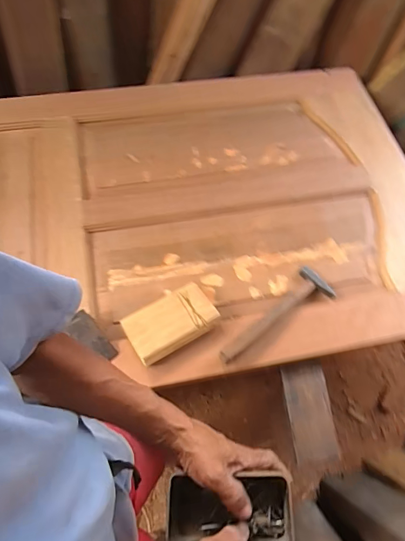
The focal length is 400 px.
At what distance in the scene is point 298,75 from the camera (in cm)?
116.3

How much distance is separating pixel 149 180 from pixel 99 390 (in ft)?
2.005

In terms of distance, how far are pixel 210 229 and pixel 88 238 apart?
0.891 feet

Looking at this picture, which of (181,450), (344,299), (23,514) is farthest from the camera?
(344,299)

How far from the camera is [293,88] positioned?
1127 mm

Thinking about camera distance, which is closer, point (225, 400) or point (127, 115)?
point (127, 115)

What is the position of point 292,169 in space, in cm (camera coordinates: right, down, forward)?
(22.6, -25.3, 100.4)

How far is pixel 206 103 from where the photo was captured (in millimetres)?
1104

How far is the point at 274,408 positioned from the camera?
140.5 centimetres

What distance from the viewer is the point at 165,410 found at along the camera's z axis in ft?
1.582

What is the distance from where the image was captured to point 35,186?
941 millimetres

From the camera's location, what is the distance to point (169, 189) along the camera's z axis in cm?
96.6

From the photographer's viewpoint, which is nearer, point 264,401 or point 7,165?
point 7,165

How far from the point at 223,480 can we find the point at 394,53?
4.228ft

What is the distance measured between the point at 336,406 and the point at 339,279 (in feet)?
2.341

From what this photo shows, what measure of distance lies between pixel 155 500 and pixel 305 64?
142.2cm

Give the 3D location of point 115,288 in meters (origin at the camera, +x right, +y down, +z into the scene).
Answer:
(-0.180, 0.038, 0.830)

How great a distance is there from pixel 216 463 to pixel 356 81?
1144 millimetres

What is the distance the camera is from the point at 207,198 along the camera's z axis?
0.952m

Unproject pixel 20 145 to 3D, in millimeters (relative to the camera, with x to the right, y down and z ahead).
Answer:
(-452, -310, 989)

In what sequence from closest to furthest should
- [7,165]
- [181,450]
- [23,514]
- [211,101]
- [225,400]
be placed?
[23,514]
[181,450]
[7,165]
[211,101]
[225,400]

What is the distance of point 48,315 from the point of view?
0.425m

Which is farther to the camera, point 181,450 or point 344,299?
point 344,299
